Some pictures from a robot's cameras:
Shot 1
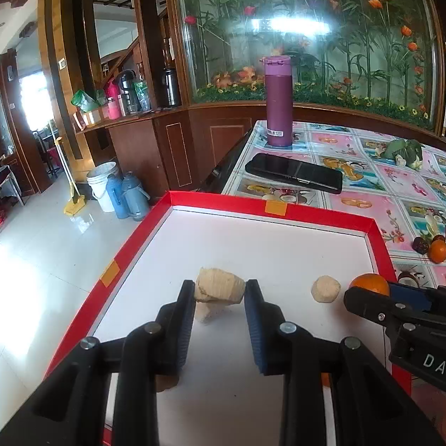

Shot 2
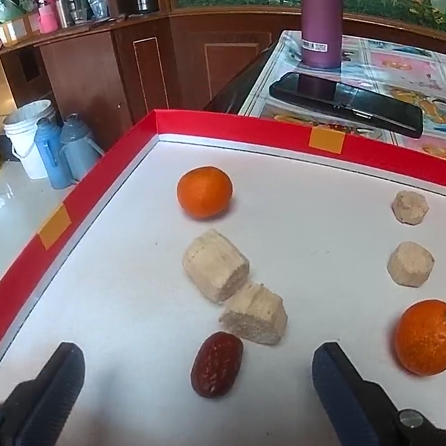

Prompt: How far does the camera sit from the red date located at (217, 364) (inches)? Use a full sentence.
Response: The red date located at (217, 364) appears at a camera distance of 5 in.

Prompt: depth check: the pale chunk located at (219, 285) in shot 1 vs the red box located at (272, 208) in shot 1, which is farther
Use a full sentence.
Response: Of the pale chunk located at (219, 285) in shot 1 and the red box located at (272, 208) in shot 1, the one farther from the camera is the red box.

